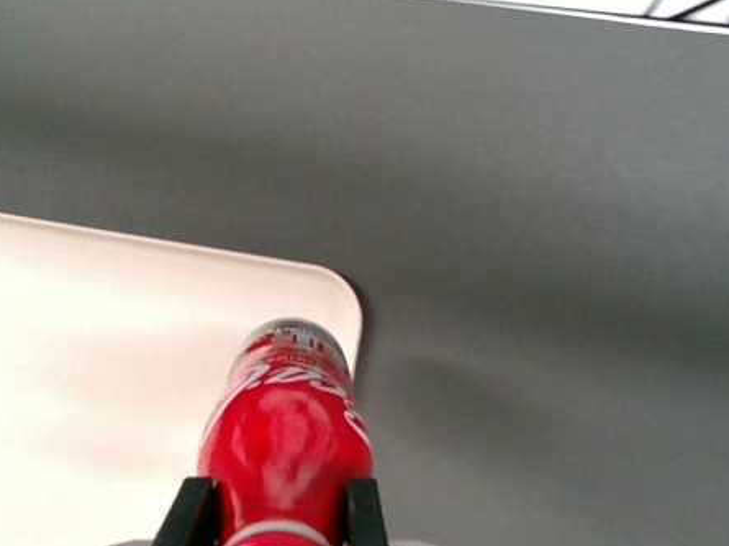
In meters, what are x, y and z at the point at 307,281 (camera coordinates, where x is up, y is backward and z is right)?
(-0.005, -0.407, -0.038)

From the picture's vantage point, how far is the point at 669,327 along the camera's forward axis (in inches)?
15.78

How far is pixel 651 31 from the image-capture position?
1.327 feet

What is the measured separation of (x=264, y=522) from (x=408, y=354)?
0.284 metres

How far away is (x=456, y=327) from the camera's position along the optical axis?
15.96 inches

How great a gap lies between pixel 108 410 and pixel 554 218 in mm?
317

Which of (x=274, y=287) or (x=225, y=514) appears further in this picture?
(x=274, y=287)

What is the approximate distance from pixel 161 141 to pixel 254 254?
0.325ft

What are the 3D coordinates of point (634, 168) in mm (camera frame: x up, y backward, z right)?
(64, -404, 165)

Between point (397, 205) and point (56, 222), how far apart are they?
0.231m

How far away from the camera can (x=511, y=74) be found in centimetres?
40.7

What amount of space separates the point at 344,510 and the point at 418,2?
13.90 inches

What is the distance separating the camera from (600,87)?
40.5cm

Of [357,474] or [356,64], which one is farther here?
[356,64]

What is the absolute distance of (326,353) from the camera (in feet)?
0.679

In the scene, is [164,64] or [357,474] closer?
[357,474]

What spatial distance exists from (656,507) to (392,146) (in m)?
0.278

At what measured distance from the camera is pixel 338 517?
0.453ft

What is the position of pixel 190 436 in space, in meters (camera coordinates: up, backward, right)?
(-0.109, -0.409, -0.116)

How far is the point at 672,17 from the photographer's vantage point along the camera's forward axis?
0.410 metres

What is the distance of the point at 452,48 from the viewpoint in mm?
409
